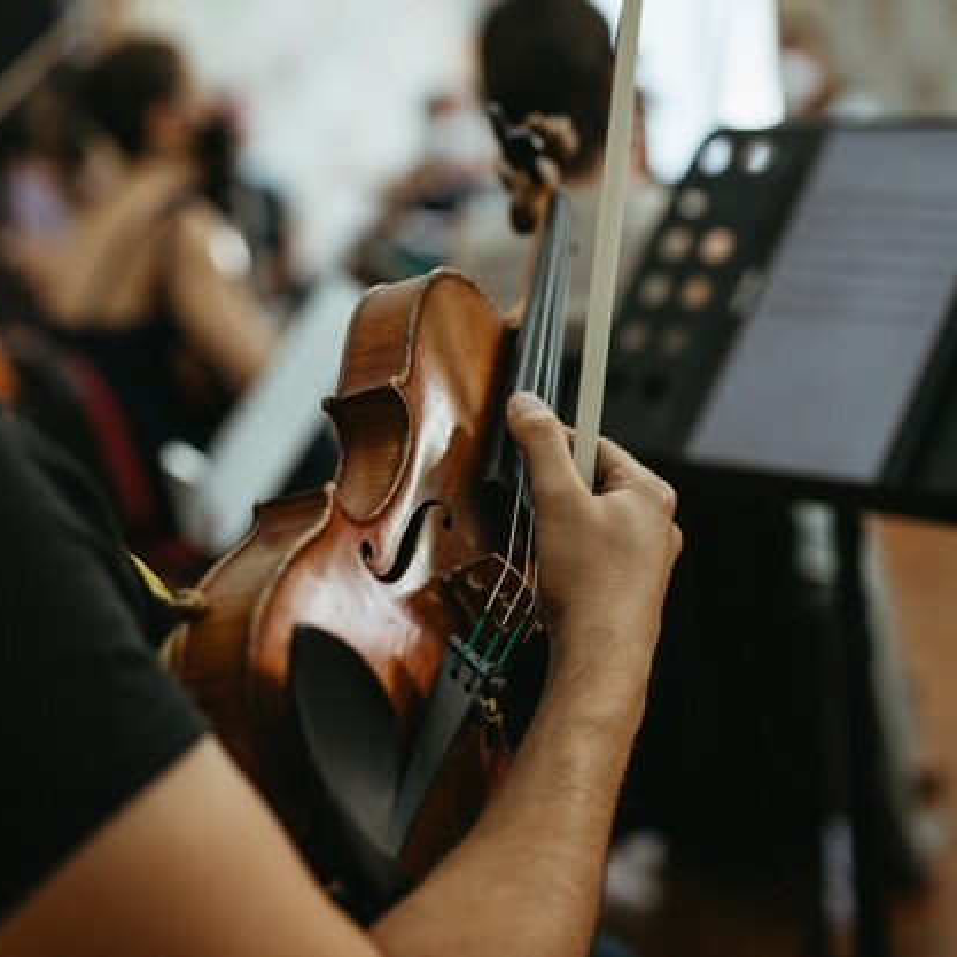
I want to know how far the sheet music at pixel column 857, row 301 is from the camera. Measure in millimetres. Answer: 1724
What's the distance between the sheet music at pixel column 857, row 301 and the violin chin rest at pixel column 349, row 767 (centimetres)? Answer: 82.7
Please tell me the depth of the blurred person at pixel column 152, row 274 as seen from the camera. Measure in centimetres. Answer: 283.1
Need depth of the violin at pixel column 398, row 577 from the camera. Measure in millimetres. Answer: 1127
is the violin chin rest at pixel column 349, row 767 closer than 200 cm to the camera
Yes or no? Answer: Yes
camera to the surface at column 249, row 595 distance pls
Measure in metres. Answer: 1.035
